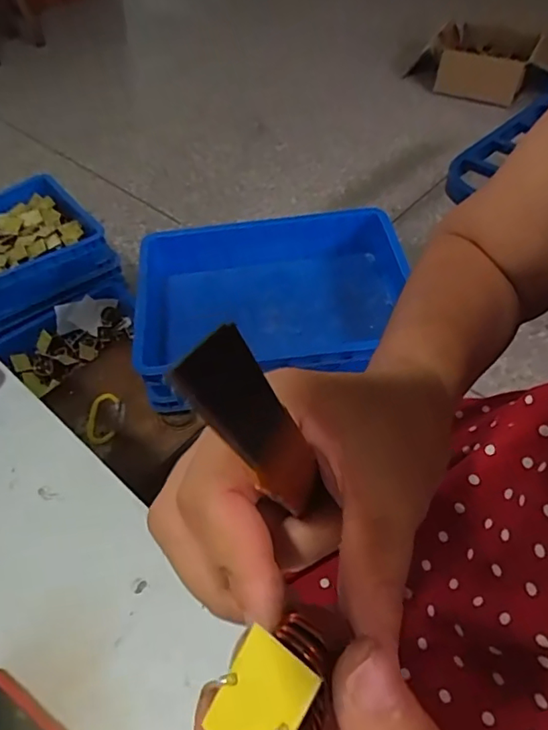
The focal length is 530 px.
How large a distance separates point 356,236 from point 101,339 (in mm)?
588

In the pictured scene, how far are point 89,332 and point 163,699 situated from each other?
100.4 cm

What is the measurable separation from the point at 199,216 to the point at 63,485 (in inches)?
56.30

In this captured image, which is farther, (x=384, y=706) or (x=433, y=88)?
(x=433, y=88)

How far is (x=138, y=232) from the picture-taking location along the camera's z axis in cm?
152.1

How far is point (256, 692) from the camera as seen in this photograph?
0.116 metres

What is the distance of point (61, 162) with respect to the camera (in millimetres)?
1752

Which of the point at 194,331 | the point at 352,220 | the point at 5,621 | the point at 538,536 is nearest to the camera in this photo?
the point at 5,621

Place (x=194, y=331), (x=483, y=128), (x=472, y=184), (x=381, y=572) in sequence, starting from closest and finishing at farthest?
(x=381, y=572)
(x=194, y=331)
(x=472, y=184)
(x=483, y=128)

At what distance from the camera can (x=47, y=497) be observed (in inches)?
12.78

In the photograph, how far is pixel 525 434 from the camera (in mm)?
365

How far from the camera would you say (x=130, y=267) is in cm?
143.9

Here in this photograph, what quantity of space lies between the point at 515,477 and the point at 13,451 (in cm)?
33.6

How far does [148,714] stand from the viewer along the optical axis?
0.831 feet

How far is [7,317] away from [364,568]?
111.6 cm

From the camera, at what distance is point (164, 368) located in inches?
28.46

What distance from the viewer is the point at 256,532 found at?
0.142 metres

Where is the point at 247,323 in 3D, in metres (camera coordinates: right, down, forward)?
(-0.042, -0.067, 0.845)

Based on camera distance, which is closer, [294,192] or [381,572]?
[381,572]

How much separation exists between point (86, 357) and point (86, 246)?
23.5cm

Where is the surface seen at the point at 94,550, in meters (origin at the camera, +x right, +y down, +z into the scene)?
(-0.102, 0.106, 0.303)

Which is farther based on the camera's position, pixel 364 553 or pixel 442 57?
pixel 442 57

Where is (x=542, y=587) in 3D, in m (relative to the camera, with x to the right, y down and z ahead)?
(0.159, 0.132, 0.315)
